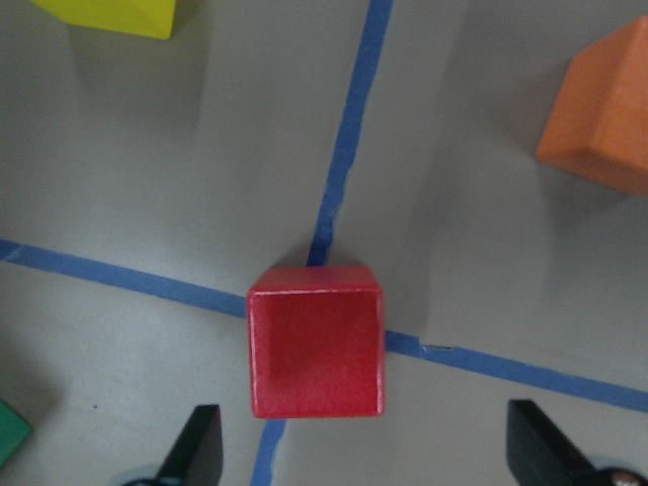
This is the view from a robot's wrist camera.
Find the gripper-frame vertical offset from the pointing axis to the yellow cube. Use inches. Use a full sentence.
According to the wrist camera, the yellow cube sits relative to the claw's center line at 6 inches up.
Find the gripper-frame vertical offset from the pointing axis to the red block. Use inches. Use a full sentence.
According to the wrist camera, the red block sits relative to the claw's center line at 1 inch up.
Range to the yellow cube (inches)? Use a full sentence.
In this image, the depth of the yellow cube is roughly 7 inches.
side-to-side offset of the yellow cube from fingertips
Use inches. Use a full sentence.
Seen from the wrist camera, the yellow cube is offset from the fingertips by 3 inches to the left.
